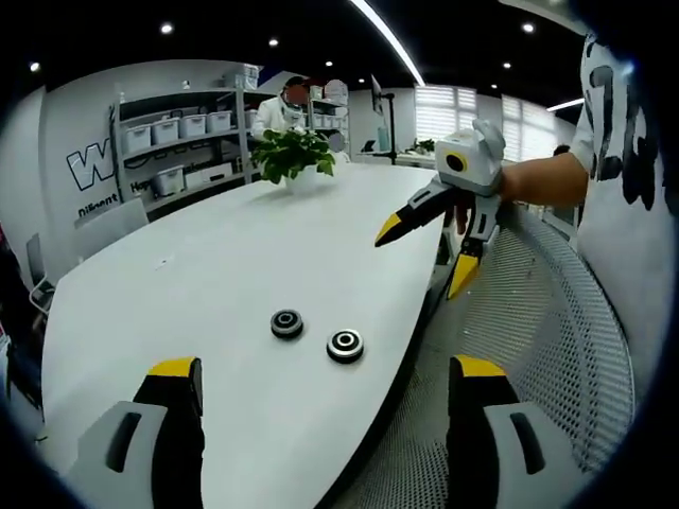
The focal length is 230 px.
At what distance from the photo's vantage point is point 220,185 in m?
2.511

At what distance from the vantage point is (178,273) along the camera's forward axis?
42.7cm

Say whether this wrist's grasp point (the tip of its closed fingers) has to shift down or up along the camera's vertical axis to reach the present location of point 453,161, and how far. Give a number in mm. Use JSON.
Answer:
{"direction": "up", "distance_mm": 171}

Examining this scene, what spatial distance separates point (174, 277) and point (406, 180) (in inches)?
46.21

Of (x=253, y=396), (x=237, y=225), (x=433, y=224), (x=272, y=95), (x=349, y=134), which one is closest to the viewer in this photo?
(x=253, y=396)

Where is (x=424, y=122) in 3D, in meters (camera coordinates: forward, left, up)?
(4.229, -2.080, 3.179)

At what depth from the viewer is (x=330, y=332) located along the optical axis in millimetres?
286

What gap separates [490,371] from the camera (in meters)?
0.076

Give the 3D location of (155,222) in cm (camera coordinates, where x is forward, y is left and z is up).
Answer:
(84.5, 89.8, 18.4)

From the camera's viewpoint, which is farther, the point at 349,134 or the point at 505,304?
the point at 349,134

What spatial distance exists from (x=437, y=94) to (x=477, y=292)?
5653 millimetres

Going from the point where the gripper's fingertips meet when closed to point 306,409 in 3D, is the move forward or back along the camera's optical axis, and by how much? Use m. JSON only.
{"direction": "forward", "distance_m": 0.076}

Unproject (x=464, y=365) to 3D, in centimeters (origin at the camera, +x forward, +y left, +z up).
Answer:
(8.5, -6.1, -5.0)

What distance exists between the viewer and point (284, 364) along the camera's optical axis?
0.795 ft

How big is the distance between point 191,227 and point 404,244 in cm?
71.1

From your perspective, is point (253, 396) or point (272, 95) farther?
point (272, 95)

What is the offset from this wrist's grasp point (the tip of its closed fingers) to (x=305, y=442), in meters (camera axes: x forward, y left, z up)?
(0.043, 0.032, -0.116)

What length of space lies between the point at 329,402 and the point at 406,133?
5.602m

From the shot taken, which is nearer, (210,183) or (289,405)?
(289,405)

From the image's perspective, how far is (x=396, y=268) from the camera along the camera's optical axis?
41.0 cm

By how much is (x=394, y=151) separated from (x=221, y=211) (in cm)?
170.1

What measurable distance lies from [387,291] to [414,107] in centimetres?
554.9

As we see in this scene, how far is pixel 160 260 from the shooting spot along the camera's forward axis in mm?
487

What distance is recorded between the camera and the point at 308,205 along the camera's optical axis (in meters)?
0.789

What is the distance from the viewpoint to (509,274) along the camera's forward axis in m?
0.190

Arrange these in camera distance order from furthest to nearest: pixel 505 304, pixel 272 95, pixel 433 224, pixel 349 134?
pixel 349 134 → pixel 272 95 → pixel 433 224 → pixel 505 304

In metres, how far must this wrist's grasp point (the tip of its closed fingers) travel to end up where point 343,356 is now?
0.132
